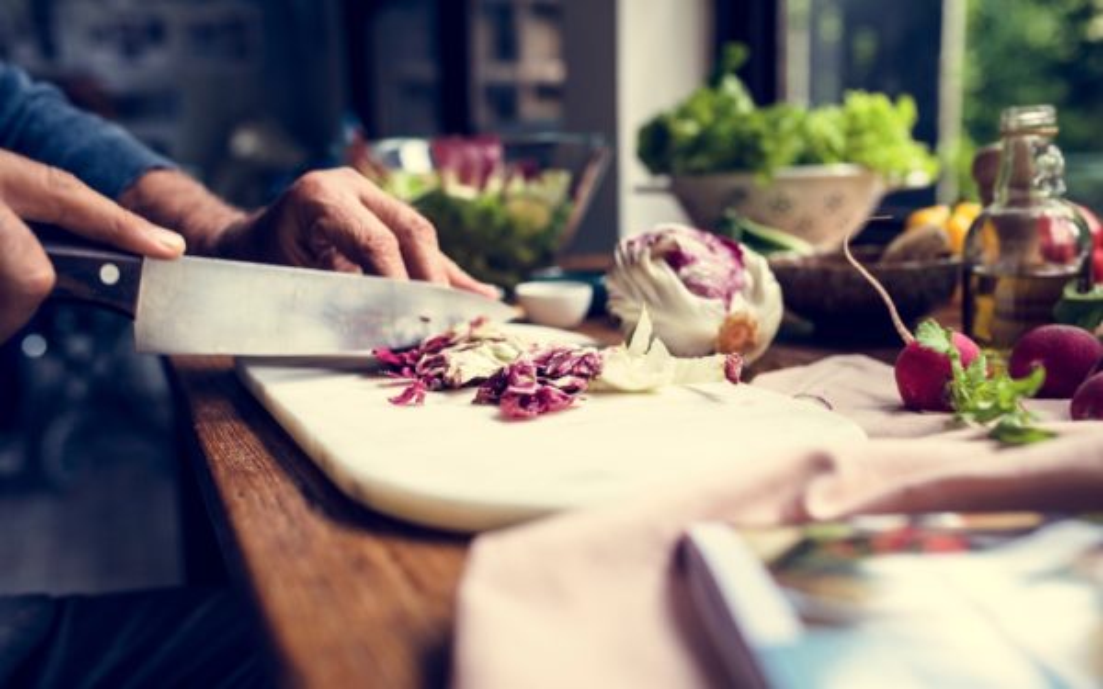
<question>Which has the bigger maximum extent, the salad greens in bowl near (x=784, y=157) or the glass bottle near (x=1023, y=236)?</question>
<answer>the salad greens in bowl</answer>
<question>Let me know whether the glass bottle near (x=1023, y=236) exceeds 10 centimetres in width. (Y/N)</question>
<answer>N</answer>
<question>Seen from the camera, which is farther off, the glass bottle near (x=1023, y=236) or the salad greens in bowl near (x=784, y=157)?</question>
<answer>the salad greens in bowl</answer>
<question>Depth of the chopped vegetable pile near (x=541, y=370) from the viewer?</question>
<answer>approximately 100 centimetres</answer>
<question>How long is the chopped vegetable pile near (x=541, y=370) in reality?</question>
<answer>approximately 22 centimetres</answer>
